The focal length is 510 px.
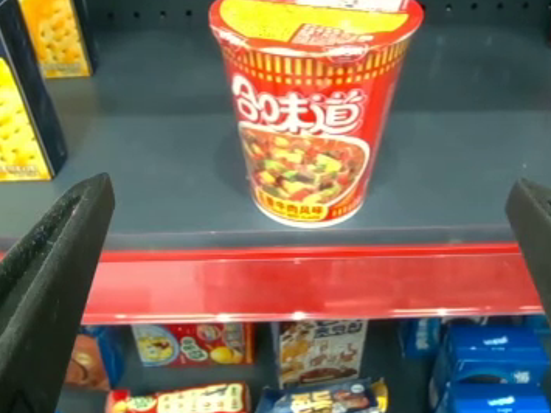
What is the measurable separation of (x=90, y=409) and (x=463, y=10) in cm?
56.2

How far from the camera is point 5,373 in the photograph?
7.1cm

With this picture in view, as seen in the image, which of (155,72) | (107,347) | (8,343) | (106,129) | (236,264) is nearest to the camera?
(8,343)

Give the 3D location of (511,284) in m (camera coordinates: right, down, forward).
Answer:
(0.119, 0.039, 0.256)

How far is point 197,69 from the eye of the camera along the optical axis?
15.49 inches

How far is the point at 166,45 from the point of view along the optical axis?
42.7cm

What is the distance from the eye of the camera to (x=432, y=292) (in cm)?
25.6

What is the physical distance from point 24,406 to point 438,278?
214 mm

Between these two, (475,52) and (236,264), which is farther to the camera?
(475,52)

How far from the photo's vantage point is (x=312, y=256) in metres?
0.245

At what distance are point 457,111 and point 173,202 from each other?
0.198 meters

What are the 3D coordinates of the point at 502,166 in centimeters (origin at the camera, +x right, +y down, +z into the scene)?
(12.9, -2.3, 29.0)

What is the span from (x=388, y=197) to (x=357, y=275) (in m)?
0.046

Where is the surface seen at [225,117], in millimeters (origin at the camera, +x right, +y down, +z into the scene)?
(-32, -60, 339)

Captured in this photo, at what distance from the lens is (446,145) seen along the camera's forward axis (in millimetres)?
307

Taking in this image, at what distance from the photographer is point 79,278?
104mm

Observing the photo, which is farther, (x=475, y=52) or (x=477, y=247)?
(x=475, y=52)

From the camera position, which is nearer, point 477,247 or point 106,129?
point 477,247

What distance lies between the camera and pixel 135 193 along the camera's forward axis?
27.3 centimetres

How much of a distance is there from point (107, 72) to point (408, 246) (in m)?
0.270

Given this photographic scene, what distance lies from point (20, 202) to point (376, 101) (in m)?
0.191

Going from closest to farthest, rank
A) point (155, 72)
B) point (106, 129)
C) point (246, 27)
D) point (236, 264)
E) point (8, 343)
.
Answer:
point (8, 343) < point (246, 27) < point (236, 264) < point (106, 129) < point (155, 72)

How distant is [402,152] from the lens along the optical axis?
301mm
